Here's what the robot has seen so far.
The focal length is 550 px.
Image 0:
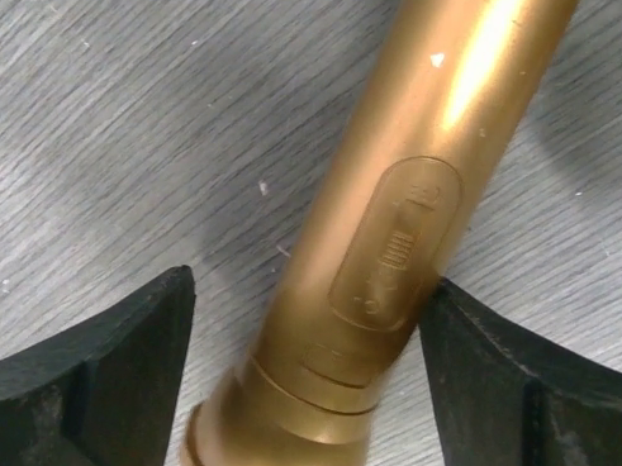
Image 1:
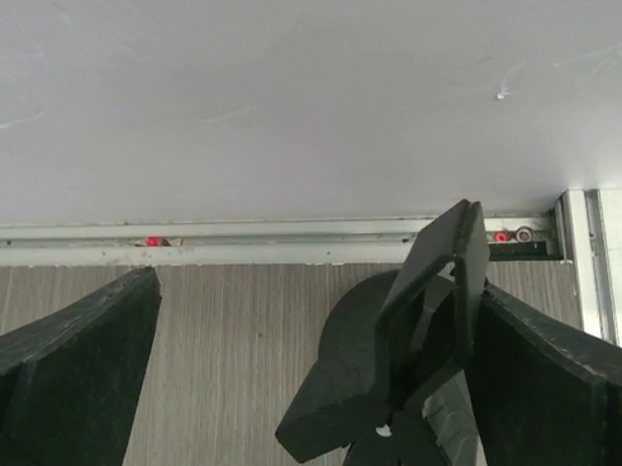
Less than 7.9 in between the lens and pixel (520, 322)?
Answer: yes
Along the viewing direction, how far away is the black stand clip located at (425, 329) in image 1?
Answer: It's about 4.8 in away.
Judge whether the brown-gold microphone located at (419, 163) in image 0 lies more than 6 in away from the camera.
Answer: no
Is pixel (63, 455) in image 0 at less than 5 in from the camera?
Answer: yes
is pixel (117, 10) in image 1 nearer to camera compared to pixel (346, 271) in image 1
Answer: yes
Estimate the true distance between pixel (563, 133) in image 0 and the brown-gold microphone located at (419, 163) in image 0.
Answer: ~1.9 in
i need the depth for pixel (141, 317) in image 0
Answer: It's 4.3 in away.
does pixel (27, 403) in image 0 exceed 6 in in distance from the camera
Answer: no
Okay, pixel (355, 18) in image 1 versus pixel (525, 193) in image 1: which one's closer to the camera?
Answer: pixel (355, 18) in image 1
